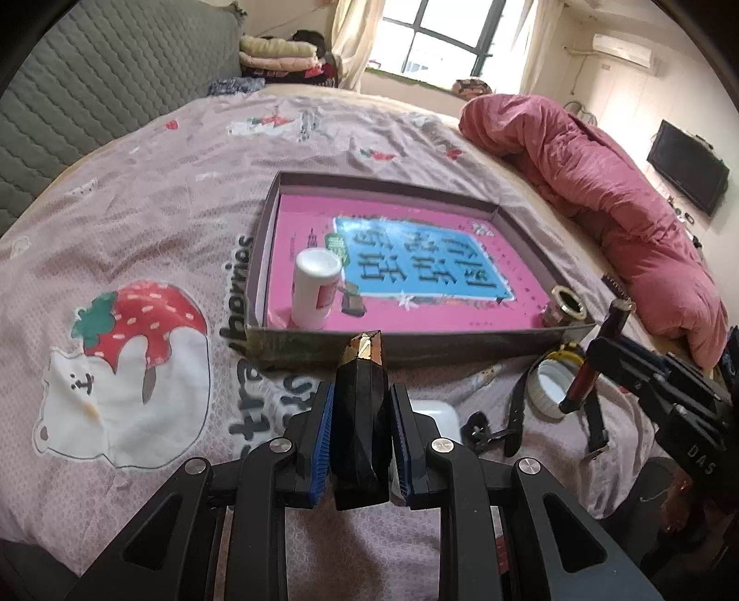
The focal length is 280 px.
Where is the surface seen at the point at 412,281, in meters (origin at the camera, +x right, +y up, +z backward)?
(0.040, 0.030, -0.238)

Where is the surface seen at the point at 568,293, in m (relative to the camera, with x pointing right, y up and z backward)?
(0.202, 0.024, -0.231)

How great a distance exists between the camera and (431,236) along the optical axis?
299 millimetres

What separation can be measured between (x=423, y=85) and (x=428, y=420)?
3.218 meters

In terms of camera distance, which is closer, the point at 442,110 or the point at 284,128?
the point at 284,128

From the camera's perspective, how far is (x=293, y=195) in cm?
29.9

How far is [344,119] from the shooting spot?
0.602 metres

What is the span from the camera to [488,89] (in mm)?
2091

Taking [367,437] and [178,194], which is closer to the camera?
[367,437]

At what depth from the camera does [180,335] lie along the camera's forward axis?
14.4cm

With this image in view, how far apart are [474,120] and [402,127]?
42.4cm

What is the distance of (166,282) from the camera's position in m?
0.180

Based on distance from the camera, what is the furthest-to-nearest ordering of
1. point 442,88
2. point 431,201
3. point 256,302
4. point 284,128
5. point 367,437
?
point 442,88
point 284,128
point 431,201
point 256,302
point 367,437

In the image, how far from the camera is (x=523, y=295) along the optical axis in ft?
0.872

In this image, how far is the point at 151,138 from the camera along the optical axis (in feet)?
1.197

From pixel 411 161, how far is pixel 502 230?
248mm

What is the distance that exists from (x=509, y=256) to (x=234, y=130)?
55.1 centimetres

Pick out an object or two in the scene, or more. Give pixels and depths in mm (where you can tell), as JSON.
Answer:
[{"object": "black strap", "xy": [517, 412], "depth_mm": 172}, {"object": "pink book", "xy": [416, 273], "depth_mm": 247}, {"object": "shallow grey box", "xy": [416, 345], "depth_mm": 168}, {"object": "white pill bottle", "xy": [314, 289], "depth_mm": 157}, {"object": "white lid", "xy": [550, 386]}, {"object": "rolled pink quilt", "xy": [624, 199]}]
